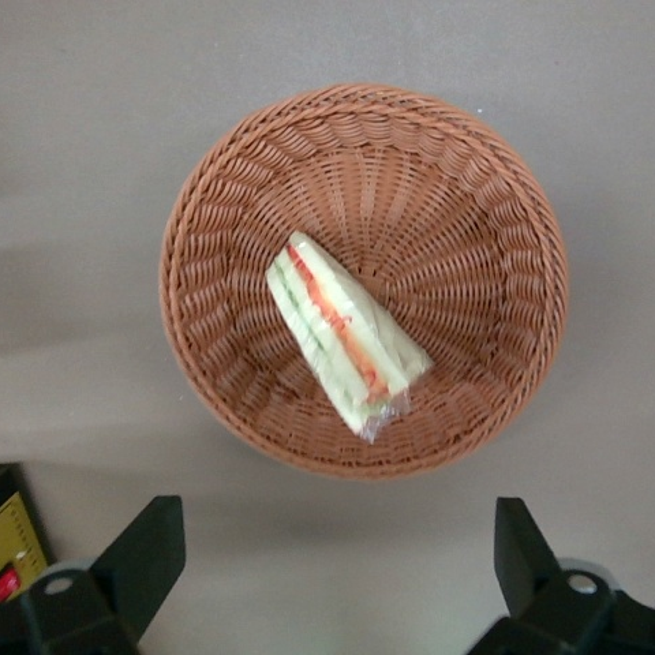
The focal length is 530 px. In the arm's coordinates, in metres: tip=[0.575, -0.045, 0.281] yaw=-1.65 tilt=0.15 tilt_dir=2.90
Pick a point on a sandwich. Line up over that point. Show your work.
Sandwich: at (345, 333)
Where the gripper would land: (369, 323)
Offset right in the picture: about -0.016 m
Offset up in the picture: about -0.006 m
Picture right, in the arm's axes = (cos(yaw), sin(yaw)) = (cos(-1.65), sin(-1.65)) = (-0.079, -0.997)
Picture up, in the arm's axes = (-sin(yaw), cos(yaw)) = (0.997, -0.079)
Move = offset right * picture right + offset up * picture up = -0.016 * (-0.079, -0.997) + (-0.006) * (0.997, -0.079) = (-0.005, 0.016) m
New position = tip + move = (0.575, -0.045) + (-0.005, 0.016) = (0.570, -0.029) m
Distance to move = sqrt((-0.005)^2 + 0.016^2) = 0.017 m
Already lined up (within 0.02 m)? 0.017 < 0.02, so yes
